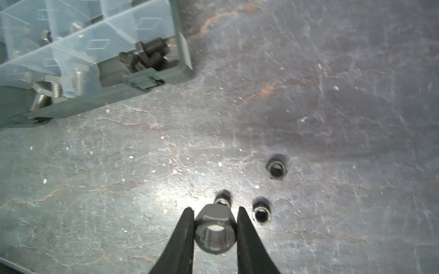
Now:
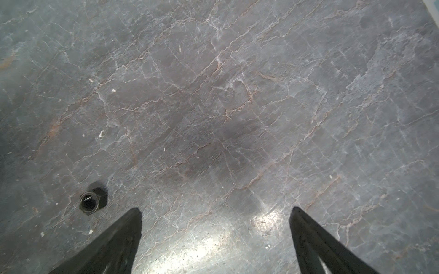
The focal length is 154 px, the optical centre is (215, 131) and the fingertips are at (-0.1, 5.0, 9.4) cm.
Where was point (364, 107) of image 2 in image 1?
out of view
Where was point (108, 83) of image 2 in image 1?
[335, 79]
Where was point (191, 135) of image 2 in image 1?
[387, 171]
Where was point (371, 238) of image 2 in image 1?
out of view
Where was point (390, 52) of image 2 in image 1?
out of view
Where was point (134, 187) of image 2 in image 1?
[310, 179]
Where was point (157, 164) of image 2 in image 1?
[340, 175]
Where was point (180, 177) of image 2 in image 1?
[355, 197]
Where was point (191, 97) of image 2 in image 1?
[410, 139]
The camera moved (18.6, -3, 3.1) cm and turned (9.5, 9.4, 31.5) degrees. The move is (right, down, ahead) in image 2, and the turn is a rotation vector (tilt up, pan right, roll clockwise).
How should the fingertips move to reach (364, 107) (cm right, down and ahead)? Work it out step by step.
Match in image 1: out of view, so can't triangulate
Depth by eye ≈ 15.8 cm
Right of the camera ≈ 15.3 cm
Down from the camera ≈ -2.3 cm
From the fingertips = (right, down, depth) − fingertips = (15.3, -2.3, 15.8) − (-0.1, 5.0, 9.4) = (15.4, -7.3, 6.4) cm
Is that point where the fingertips would close? no
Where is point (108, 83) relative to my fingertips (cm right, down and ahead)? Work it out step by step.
Match in image 1: (335, 79)
Lens distortion: small
With the camera's turn undone = (335, 79) rotated by (-9.5, -9.4, -31.5) degrees = (263, 68)
Shift in x = 263 − 108 = 155 px
Pixels from centre = 263 − 215 = 48 px
Depth = (focal length × move right − pixels from centre × move ahead) / shift = (154 × 18.6 − 48 × 3.1) / 155 = (2864.4 − 148.8) / 155 = 2715.6 / 155 = 17.5 cm
Right of the camera ≈ -12.2 cm
Down from the camera ≈ -5.0 cm
From the fingertips = (right, down, depth) − fingertips = (-12.2, -5.0, 17.5) − (-0.1, 5.0, 9.4) = (-12.1, -10.0, 8.1) cm
Is that point where the fingertips would close? no
